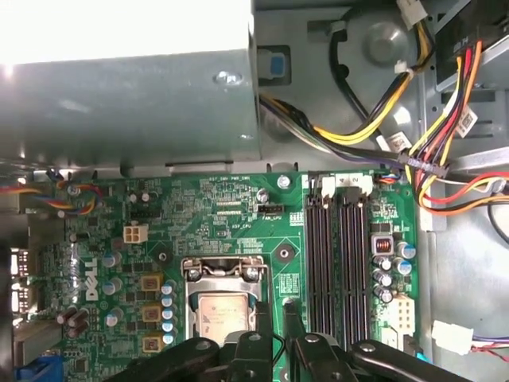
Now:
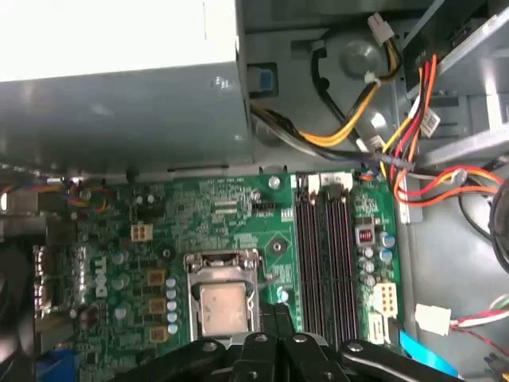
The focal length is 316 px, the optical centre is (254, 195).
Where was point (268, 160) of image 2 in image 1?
[277, 156]
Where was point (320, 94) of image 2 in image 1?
[337, 83]
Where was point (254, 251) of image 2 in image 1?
[259, 257]
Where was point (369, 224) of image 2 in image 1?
[387, 231]
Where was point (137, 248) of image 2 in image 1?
[130, 250]
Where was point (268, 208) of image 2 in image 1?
[276, 210]
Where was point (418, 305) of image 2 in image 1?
[437, 322]
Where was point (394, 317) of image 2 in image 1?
[410, 334]
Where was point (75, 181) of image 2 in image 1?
[64, 173]
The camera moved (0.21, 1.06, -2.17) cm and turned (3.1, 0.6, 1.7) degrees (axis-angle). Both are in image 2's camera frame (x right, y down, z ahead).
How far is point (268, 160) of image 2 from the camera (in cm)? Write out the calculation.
Match in image 1: (277, 156)
Lens distortion: small
Corrected for the turn = (277, 156) rotated by (-3.1, -0.6, -1.7) degrees = (273, 173)
Disparity in y = 173 − 160 = 13 px
Pixels from centre = 173 − 195 = -22 px
Depth = (focal length × move down − pixels from centre × move ahead) / disparity = (316 × 1.06 − (-22) × (-2.17)) / 13 = (334.96 − 47.74) / 13 = 287.22 / 13 = 22.1 cm
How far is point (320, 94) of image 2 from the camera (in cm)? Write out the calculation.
Match in image 1: (337, 83)
Lens distortion: small
Corrected for the turn = (337, 83) rotated by (-3.1, -0.6, -1.7) degrees = (329, 100)
Disparity in x = 329 − 320 = 9 px, too small to triangulate
Estimated depth ≈ 22.8 cm
